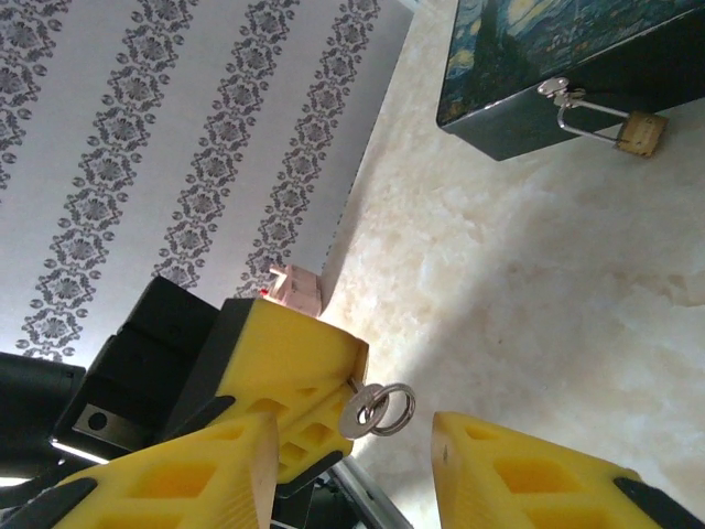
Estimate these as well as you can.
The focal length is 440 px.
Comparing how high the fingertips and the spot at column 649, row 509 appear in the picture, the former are higher.
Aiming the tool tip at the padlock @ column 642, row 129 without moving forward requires 21.4 cm to the right and 2.8 cm up.
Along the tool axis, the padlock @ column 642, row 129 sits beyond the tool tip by 25.9 cm.
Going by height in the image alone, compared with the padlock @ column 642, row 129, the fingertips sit lower.
